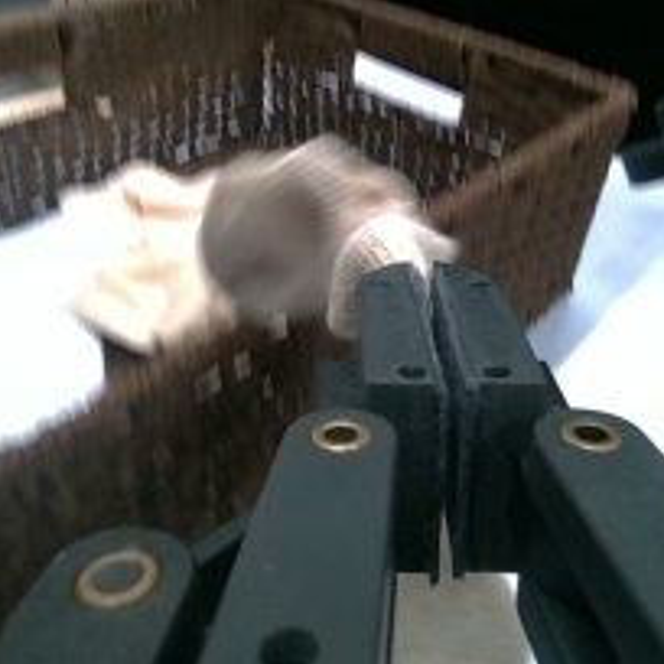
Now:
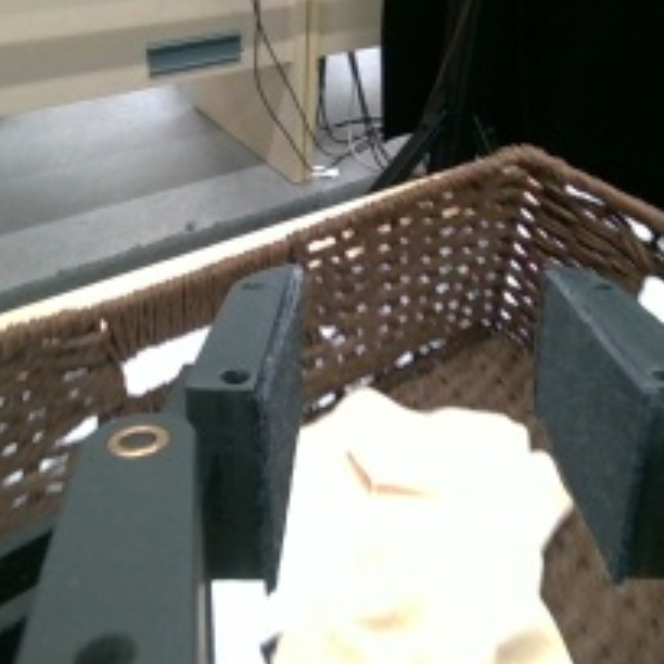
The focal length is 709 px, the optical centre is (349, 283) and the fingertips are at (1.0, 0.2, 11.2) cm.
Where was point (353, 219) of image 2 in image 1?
[113, 10]
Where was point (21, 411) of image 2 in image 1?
out of view
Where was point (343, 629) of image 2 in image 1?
[112, 275]
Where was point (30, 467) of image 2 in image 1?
out of view
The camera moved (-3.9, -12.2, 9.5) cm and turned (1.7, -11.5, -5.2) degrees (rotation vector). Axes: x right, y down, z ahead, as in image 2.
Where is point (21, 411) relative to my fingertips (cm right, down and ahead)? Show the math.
In image 1: out of view, so can't triangulate
Depth ~ 25.5 cm
Right of the camera = (x - centre x) * depth / focal length = (21 - 349) * 25.5 / 709 = -11.8 cm
Down from the camera = (y - centre y) * depth / focal length = (411 - 283) * 25.5 / 709 = 4.6 cm
From the fingertips = (right, down, depth) - fingertips = (-11.8, 4.6, 25.5) - (1.0, 0.2, 11.2) = (-12.8, 4.4, 14.3) cm
Between the fingers? no
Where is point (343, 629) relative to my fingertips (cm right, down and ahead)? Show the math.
In image 1: (112, 275)
Lens distortion: small
Corrected for the turn = (112, 275) rotated by (-1.7, 11.5, 5.2) degrees = (263, 282)
Disparity in y = 282 - 629 = -347 px
Pixels from centre = 282 - 283 = -1 px
Depth = (focal length * move down - pixels from centre * move ahead) / disparity = (709 * (-12.2) - (-1) * 9.5) / (-347) = (-8649.8 - (-9.5)) / (-347) = -8640.3 / (-347) = 24.9 cm
Right of the camera = (x - centre x) * depth / focal length = (343 - 349) * 24.9 / 709 = -0.2 cm
Down from the camera = (y - centre y) * depth / focal length = (629 - 283) * 24.9 / 709 = 12.2 cm
From the fingertips = (right, down, depth) - fingertips = (-0.2, 12.2, 24.9) - (1.0, 0.2, 11.2) = (-1.2, 12.0, 13.7) cm
Between the fingers? no
